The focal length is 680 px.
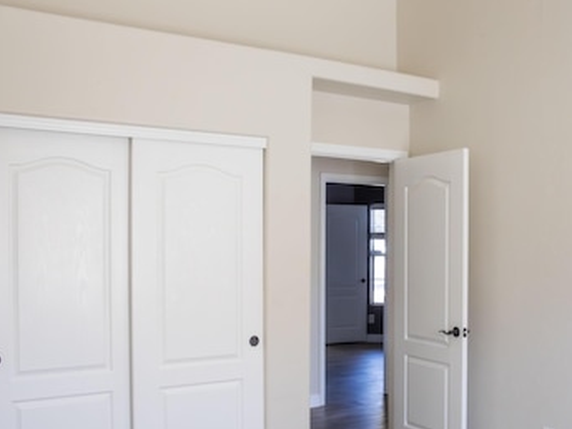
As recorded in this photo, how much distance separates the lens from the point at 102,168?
3.89m

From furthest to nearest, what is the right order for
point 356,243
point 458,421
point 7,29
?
point 356,243
point 458,421
point 7,29

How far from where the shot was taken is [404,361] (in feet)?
16.0

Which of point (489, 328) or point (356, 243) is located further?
point (356, 243)

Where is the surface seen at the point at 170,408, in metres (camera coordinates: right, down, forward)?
(-0.66, 1.12, 3.95)

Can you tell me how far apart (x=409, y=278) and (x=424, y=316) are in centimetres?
32

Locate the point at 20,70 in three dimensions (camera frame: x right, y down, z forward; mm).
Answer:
(-1312, -710, 3609)

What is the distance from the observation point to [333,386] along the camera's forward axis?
7.48 metres

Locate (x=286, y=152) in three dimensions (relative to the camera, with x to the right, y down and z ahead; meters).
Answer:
(0.01, -0.39, 4.31)

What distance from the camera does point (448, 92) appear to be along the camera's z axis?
4.82 meters

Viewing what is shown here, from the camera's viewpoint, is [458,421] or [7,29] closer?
[7,29]

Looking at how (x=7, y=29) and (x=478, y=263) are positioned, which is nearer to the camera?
(x=7, y=29)

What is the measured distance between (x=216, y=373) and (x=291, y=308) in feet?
1.99

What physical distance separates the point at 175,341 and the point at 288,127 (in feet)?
4.85

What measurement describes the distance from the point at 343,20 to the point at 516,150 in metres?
1.64

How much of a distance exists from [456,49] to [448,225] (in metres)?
1.27

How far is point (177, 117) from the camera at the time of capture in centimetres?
399

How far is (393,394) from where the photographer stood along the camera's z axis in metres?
5.03

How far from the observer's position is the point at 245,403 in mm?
4141

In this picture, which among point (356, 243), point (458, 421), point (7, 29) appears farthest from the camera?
point (356, 243)

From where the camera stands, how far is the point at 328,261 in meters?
11.0

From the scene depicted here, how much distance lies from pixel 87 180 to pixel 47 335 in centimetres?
85

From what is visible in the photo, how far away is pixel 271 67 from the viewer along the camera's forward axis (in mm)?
4284
